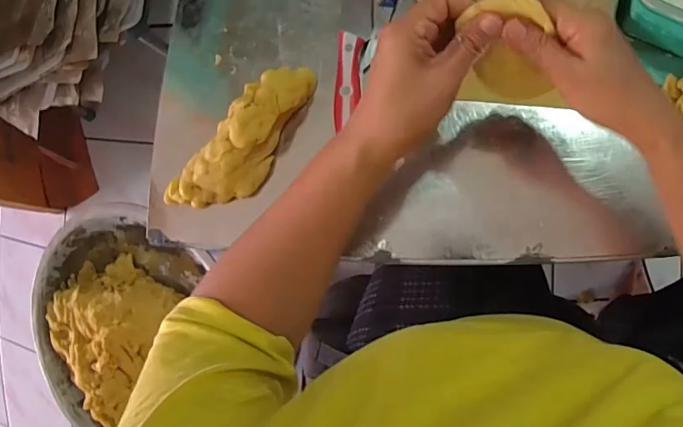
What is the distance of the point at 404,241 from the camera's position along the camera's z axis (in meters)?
0.432

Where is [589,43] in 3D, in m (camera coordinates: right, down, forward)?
(0.143, -0.098, 0.262)

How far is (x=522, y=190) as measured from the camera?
420 millimetres

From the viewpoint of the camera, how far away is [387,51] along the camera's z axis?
302mm

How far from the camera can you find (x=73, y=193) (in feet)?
4.050

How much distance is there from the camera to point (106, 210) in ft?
2.331

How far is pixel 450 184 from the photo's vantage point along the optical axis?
43.3 centimetres

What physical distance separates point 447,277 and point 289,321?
0.206 m

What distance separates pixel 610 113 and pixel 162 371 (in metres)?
0.312

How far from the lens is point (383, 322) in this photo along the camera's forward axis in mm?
528

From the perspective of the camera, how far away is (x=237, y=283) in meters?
0.346

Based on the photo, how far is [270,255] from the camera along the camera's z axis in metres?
0.336

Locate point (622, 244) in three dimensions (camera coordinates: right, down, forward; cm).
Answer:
(23.9, 3.5, 39.7)

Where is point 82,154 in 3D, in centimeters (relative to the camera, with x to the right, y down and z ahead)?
(-68.6, -11.4, 121.7)
